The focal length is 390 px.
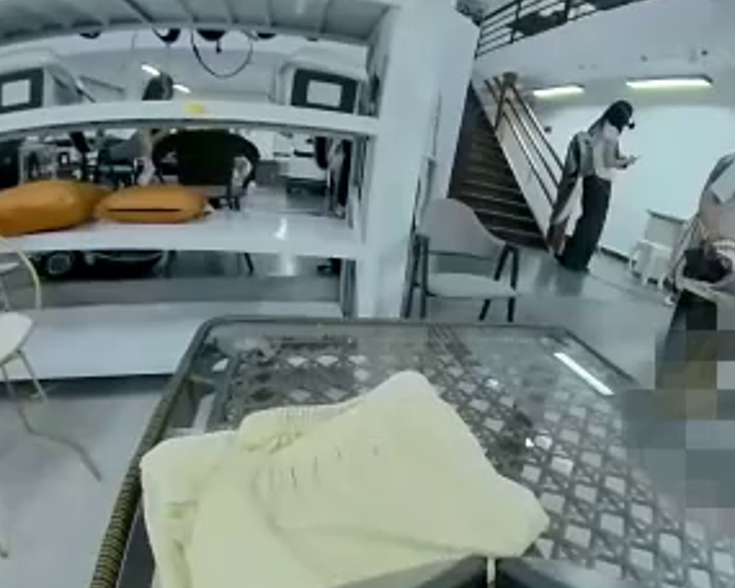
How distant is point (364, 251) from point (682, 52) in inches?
186.95

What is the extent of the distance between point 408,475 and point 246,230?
51.50 inches

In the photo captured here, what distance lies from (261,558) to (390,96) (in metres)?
1.81

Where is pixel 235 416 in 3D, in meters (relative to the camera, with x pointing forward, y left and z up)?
(0.393, 0.139, -0.120)

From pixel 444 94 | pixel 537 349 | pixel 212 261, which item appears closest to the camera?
pixel 537 349

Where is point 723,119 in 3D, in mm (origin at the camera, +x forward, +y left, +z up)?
(3095, -3685, 2180)

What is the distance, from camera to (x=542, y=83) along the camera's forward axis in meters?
5.59

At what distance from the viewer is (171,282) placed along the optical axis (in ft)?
6.26

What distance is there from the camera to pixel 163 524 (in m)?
0.23

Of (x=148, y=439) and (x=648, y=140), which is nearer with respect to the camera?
(x=148, y=439)

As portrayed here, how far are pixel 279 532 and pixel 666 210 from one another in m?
5.01

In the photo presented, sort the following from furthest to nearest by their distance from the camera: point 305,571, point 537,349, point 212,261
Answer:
point 212,261 → point 537,349 → point 305,571

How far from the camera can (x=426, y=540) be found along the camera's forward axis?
0.22 metres

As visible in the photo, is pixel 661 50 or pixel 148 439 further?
pixel 661 50

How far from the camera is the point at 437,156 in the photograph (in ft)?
13.12

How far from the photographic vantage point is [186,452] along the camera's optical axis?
0.29m

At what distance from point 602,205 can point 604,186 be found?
0.16 metres

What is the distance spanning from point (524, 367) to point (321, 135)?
157.6 centimetres

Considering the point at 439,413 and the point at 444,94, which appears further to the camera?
the point at 444,94

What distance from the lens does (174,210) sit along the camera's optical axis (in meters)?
1.38

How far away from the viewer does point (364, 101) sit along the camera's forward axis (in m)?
1.49

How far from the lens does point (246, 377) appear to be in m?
0.47

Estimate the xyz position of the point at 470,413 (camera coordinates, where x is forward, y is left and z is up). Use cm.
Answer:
(42.1, -11.6, -13.7)
